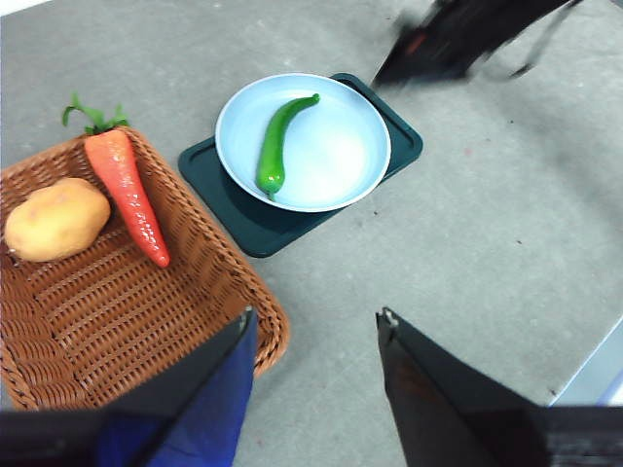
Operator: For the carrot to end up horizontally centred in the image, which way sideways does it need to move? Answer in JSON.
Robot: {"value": "right"}
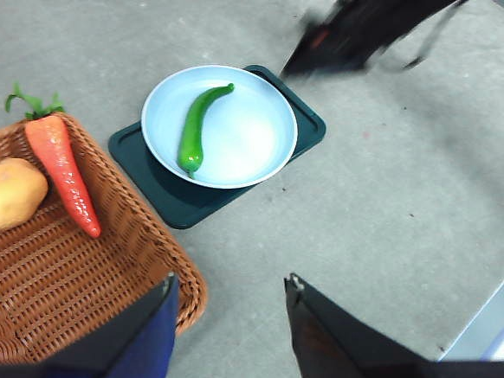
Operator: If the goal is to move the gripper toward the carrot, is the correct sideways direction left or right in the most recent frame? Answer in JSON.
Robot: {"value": "left"}
